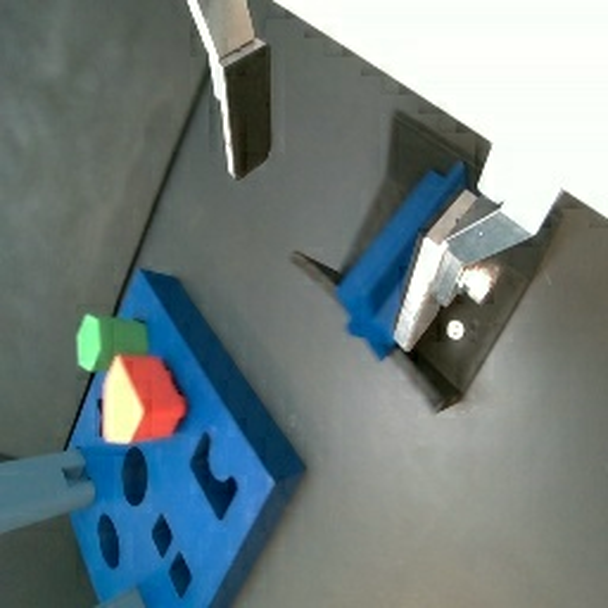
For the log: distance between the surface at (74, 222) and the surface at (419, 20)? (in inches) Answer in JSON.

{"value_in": 19}

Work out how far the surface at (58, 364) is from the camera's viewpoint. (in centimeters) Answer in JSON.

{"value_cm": 49}

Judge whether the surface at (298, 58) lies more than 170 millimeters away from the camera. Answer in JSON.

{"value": true}

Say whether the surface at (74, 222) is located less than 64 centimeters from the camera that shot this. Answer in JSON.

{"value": true}

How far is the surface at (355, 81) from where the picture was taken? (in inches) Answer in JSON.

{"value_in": 13}

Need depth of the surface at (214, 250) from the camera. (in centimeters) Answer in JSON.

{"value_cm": 40}

